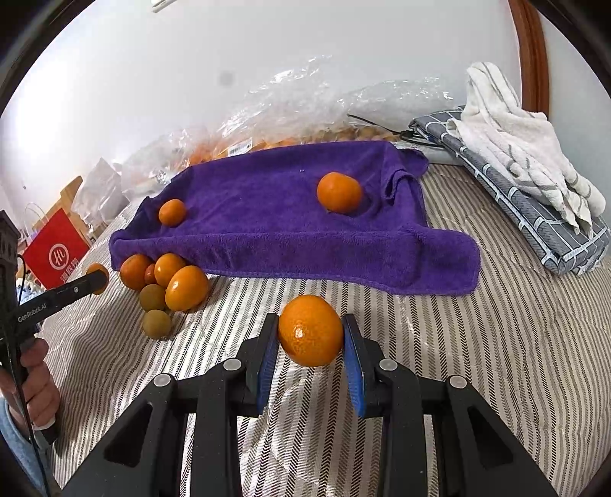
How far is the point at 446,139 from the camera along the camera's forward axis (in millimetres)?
235

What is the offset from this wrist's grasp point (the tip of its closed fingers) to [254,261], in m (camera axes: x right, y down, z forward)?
(-0.045, -0.036, 0.051)

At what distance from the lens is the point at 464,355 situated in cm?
11.2

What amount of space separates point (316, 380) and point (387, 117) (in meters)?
0.392

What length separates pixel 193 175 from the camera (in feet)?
1.139

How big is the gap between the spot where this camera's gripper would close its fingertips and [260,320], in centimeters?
4.7

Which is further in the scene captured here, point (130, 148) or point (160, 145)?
point (130, 148)

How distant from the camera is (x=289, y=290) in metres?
0.175

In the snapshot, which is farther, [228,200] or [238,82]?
[238,82]

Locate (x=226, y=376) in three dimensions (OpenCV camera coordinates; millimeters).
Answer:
(-29, 40, 70)

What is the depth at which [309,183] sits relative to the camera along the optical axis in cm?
27.8

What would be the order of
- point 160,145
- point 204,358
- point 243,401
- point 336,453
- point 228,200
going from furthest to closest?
point 160,145, point 228,200, point 204,358, point 336,453, point 243,401

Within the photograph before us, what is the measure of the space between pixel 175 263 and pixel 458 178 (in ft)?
1.135

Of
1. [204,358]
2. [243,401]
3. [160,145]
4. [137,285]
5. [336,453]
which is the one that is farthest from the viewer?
[160,145]

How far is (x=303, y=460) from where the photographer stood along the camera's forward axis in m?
0.088

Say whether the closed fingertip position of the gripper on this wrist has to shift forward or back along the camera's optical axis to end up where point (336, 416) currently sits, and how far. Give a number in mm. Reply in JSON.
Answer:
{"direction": "back", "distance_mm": 24}

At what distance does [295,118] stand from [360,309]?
355 millimetres

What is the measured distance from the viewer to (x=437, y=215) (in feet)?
0.687

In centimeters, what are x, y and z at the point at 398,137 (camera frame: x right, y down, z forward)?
(14.7, -20.5, 33.3)

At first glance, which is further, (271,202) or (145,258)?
(271,202)

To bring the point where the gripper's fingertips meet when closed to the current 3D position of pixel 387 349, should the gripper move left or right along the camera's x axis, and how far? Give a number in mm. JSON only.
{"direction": "right", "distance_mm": 45}

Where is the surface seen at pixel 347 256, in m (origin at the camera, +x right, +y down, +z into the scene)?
(0.025, -0.003, 0.157)

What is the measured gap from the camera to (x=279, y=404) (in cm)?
11.4

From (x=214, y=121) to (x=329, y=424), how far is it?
0.573 meters

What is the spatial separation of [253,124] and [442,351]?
448mm

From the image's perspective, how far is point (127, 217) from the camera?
37.4 centimetres

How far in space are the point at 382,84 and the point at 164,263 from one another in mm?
371
